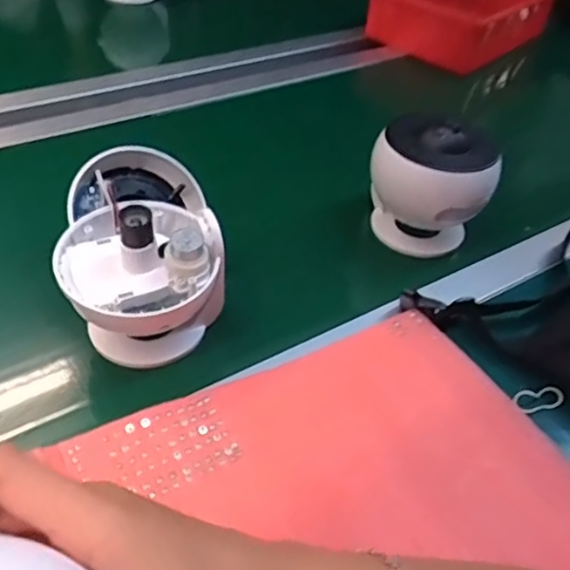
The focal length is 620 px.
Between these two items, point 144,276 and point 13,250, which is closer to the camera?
point 144,276

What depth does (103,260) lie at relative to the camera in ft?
1.530

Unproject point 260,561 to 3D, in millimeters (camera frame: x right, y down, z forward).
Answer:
(-9, 98, 220)

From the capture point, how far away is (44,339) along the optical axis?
0.501m

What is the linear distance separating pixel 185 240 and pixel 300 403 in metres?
0.145

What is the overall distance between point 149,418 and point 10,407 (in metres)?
0.102

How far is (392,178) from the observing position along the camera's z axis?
56.1cm

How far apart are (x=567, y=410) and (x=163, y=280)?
1.054ft

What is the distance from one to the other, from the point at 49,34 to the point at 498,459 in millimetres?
1478

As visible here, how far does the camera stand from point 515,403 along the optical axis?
0.469 m

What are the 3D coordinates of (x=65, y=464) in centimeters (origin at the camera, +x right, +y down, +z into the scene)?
(-14.2, 11.6, 40.2)

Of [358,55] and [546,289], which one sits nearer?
[546,289]

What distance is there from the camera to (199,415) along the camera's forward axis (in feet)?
1.437

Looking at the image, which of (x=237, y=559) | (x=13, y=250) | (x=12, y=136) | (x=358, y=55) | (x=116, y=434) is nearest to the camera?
(x=237, y=559)

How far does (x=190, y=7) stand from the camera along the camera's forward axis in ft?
4.751

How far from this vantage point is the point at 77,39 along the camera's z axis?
1460mm

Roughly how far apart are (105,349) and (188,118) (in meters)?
0.577

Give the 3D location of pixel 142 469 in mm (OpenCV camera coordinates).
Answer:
(-93, 120, 404)

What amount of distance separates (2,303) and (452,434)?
0.385 metres

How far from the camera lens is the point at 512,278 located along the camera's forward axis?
682mm

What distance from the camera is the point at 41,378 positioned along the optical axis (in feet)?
1.528

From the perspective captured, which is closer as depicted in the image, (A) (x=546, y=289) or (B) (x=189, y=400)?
(B) (x=189, y=400)

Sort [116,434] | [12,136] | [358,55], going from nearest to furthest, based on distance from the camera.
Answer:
[116,434] → [12,136] → [358,55]
